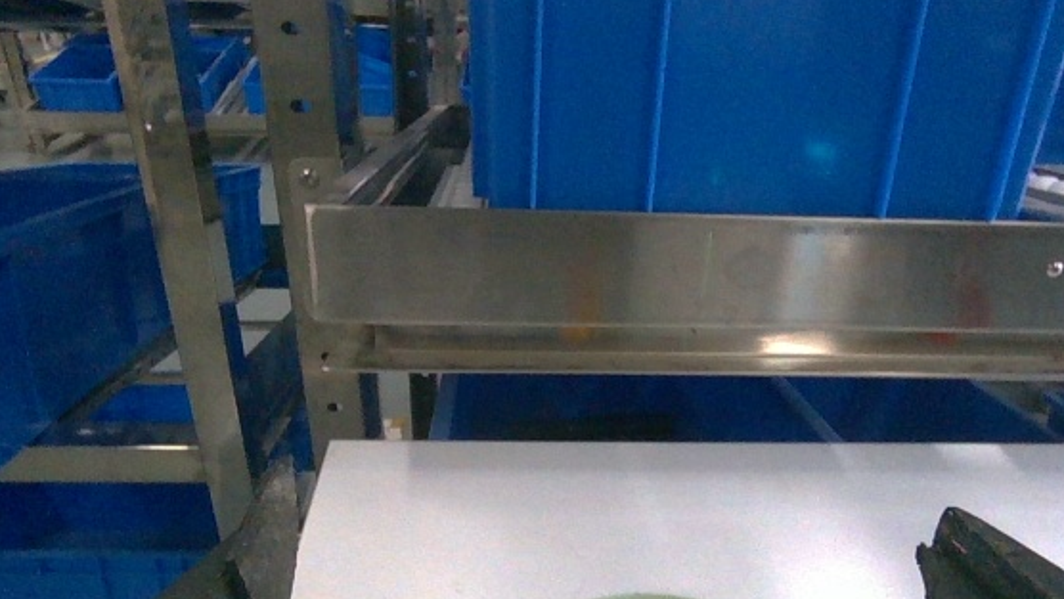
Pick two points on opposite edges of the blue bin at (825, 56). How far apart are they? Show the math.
Real span ≈ 32.2 cm
Edges: (473, 48), (1062, 63)
Span in pixels = √((1062 - 473)² + (63 - 48)²) = 589 px
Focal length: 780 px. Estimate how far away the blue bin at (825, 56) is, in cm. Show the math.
Depth = focal length × real span / span in pixels = 780 × 32.2 / 589 = 42.6 cm
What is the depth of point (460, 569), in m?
0.442
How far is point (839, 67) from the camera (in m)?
0.414
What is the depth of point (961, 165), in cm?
43.8
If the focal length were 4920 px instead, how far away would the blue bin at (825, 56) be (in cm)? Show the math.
Depth = focal length × real span / span in pixels = 4920 × 32.2 / 589 = 269.0 cm
